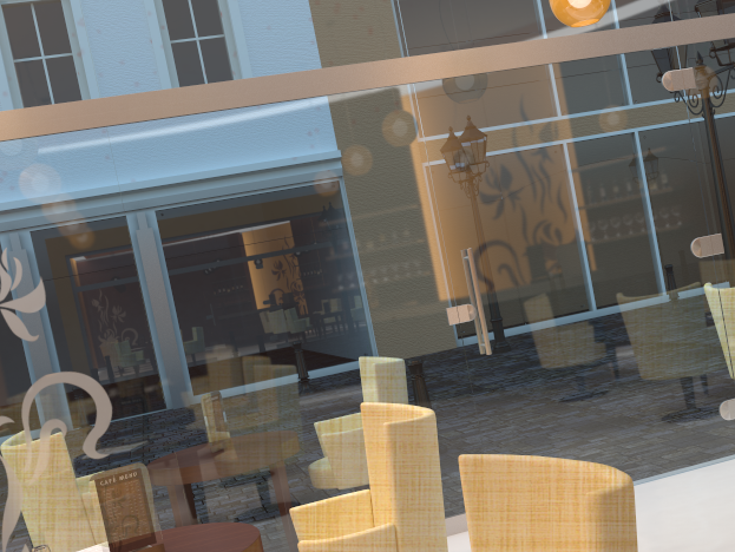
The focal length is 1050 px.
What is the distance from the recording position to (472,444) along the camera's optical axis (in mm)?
5805

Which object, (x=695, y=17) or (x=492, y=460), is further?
(x=695, y=17)

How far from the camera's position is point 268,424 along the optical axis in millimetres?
5580

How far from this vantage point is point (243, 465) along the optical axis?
554cm

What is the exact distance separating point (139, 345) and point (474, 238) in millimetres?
1895

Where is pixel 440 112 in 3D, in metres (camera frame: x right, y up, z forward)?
(0.41, 0.90, 5.84)

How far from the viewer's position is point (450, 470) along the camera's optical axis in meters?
5.77

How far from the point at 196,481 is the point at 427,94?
243 centimetres

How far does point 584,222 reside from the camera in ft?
19.7

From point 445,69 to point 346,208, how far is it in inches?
37.8

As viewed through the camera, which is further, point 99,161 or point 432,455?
point 99,161

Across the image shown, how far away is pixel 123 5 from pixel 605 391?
335 centimetres

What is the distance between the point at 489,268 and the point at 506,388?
2.26 ft

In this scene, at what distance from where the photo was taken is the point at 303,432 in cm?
562

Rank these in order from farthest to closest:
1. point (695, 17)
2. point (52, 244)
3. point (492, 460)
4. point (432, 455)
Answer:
point (695, 17)
point (52, 244)
point (432, 455)
point (492, 460)

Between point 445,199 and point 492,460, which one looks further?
point 445,199

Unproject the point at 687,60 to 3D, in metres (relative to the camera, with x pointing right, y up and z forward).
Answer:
(1.90, 1.28, 6.17)

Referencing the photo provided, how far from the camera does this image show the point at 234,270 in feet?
18.3

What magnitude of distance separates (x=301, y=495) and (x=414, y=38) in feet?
8.43

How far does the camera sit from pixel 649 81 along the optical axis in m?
6.11

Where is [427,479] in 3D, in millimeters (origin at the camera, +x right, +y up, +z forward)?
(208, -705, 3590)

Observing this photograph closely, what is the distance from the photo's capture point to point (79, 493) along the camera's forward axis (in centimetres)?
537

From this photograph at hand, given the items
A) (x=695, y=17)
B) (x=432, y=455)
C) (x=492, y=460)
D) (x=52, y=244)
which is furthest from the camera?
(x=695, y=17)
